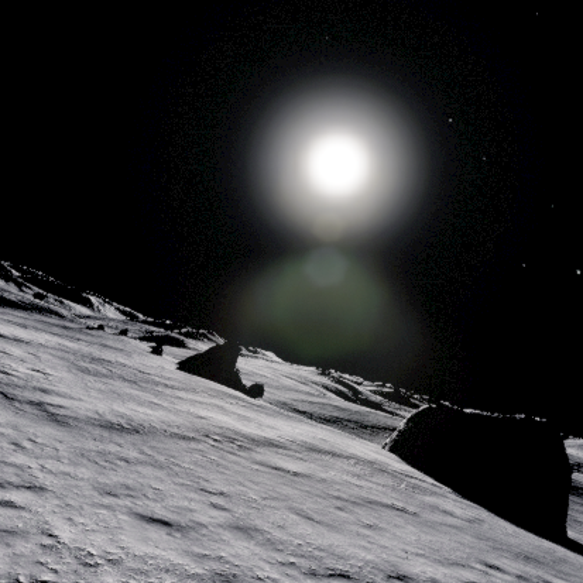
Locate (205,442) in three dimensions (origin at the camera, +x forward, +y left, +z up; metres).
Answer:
(17.72, 3.06, -5.53)

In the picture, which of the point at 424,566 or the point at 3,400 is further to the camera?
the point at 3,400

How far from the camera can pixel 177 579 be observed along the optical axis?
7.01m

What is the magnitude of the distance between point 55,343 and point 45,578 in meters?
42.1

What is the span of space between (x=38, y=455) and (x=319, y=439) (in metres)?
18.2

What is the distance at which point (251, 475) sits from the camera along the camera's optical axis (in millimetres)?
14440

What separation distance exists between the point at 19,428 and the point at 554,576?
14899 mm

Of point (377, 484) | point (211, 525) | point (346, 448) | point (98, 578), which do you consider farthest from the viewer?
point (346, 448)

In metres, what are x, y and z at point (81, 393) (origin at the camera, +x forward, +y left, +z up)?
(21.87, 9.34, -4.50)

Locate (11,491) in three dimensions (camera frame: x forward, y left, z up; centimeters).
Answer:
(879, 484, -347)

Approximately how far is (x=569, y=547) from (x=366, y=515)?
1099 centimetres

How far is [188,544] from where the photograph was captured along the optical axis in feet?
27.3

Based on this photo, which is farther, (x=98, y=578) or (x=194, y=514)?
(x=194, y=514)

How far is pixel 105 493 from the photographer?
32.4ft

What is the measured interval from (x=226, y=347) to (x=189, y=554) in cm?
6683

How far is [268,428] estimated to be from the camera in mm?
25822

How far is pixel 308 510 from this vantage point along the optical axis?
12.2 meters

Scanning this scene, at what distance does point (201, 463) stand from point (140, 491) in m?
3.92

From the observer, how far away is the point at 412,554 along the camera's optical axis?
1083cm

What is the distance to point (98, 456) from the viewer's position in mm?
12439

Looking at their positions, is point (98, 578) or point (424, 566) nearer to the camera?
point (98, 578)

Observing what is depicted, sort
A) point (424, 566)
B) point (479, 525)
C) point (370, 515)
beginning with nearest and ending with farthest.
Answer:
point (424, 566) < point (370, 515) < point (479, 525)

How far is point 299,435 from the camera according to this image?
26532 mm
